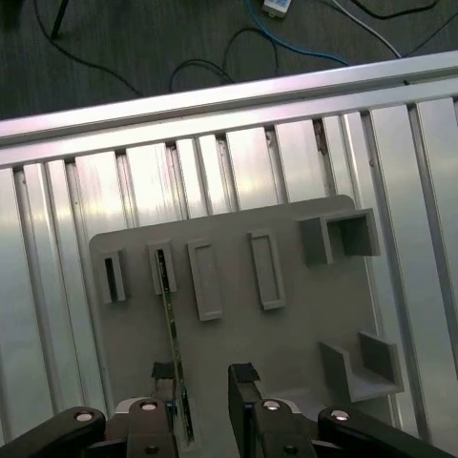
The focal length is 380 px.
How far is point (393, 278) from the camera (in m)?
0.300
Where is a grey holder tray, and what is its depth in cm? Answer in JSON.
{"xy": [270, 285], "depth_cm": 27.9}
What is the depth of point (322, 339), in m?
0.287
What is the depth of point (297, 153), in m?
0.300
